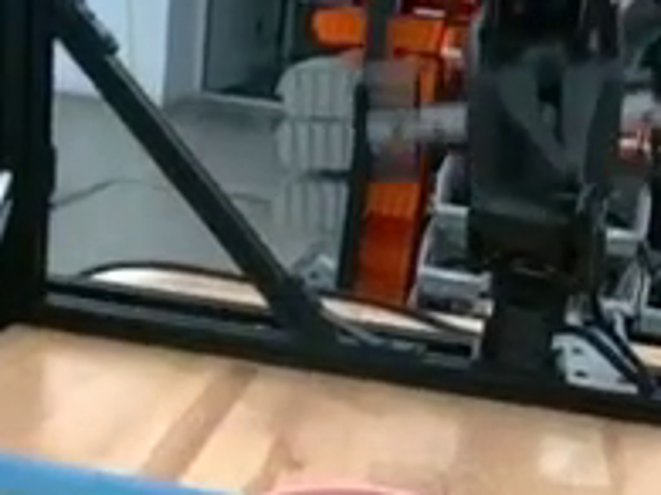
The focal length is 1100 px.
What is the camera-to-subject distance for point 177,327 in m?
0.760

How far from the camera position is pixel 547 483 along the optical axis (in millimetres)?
618

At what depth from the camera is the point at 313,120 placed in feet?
8.391

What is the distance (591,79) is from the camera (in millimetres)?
537

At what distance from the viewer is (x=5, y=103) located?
0.730 meters

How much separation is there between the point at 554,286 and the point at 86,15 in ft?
1.144

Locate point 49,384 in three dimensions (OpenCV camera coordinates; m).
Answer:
(-0.172, 0.085, 0.672)

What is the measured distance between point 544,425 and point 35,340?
1.134 feet

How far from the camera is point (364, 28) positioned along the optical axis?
7.971ft

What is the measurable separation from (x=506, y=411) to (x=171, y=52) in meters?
4.452

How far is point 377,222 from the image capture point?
244.5 cm

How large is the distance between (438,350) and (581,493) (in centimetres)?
19.0

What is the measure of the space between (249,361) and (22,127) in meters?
0.214

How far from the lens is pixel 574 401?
72.7 centimetres

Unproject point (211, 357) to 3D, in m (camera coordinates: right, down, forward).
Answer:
(-0.081, 0.076, 0.750)

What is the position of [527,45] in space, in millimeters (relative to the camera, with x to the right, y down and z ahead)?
(94, -95, 529)

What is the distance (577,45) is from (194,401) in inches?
12.34

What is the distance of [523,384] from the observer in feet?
2.394
